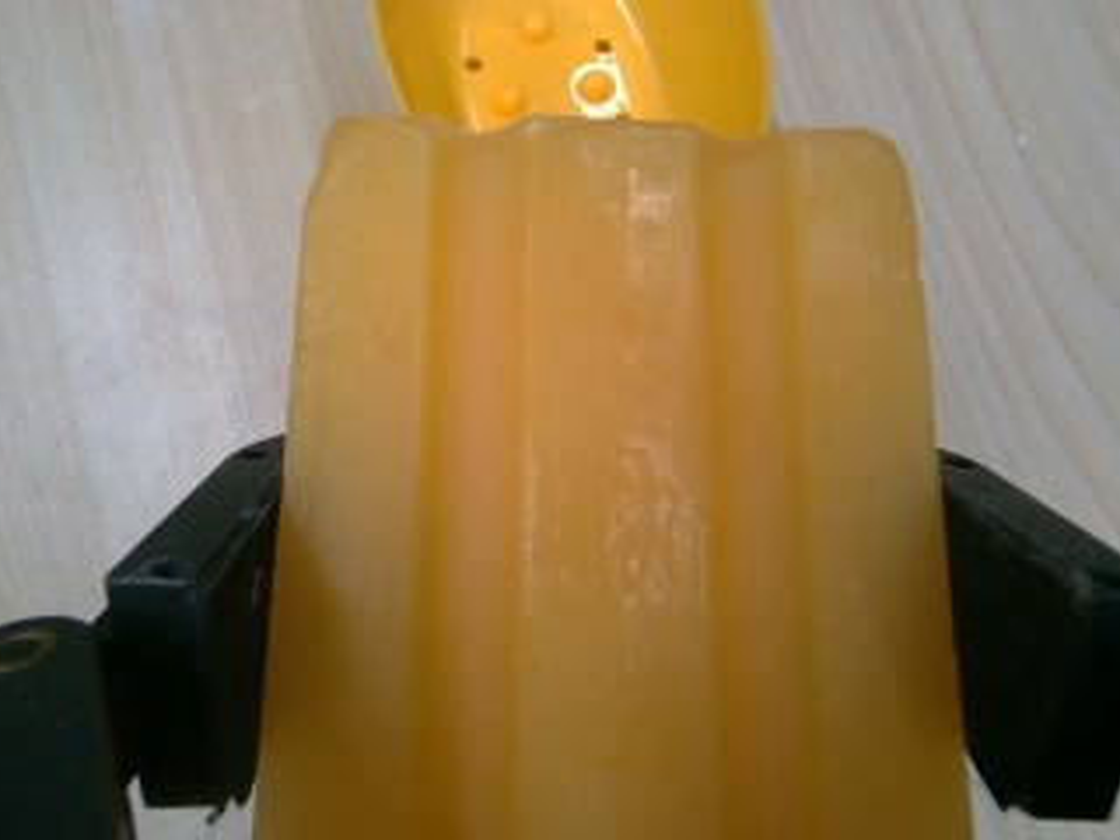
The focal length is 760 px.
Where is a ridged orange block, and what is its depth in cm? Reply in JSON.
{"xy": [614, 610], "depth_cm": 7.3}
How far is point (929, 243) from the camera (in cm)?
20.5
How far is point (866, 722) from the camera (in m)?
0.073
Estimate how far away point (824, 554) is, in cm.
7.5
